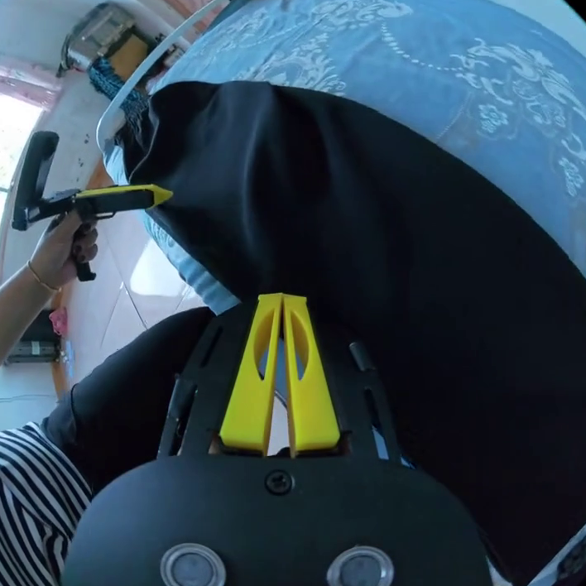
sensor-to-spot at (418,336) distance ... 17.5 cm
shallower of the spot at (138,231) and the spot at (258,484) ... The spot at (258,484)
sensor-to-spot at (454,150) distance ... 18.7 cm
range the spot at (473,319) to the spot at (454,150) ... 17.6 cm
